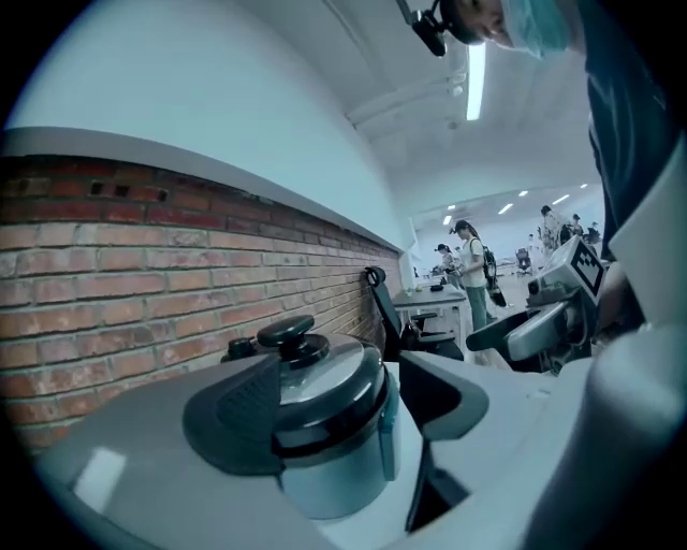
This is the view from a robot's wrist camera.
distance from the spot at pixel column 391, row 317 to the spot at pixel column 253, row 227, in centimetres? About 100.0 centimetres.
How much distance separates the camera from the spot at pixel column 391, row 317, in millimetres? About 1105 millimetres.
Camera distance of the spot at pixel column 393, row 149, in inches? About 89.6 inches.
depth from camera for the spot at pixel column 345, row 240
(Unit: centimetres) About 112.3 centimetres.
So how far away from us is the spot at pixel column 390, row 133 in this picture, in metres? About 1.922 metres.
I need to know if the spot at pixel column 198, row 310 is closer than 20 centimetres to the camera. No.
